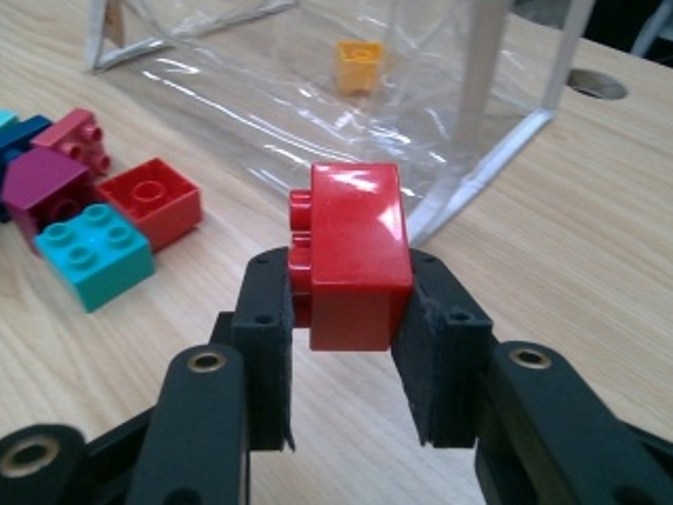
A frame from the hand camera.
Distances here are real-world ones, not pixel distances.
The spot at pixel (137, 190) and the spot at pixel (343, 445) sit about 13 centimeters from each other.
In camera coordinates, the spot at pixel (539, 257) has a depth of 22 centimeters.
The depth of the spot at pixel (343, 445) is 15 centimeters.
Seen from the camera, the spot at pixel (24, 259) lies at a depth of 18 centimeters.
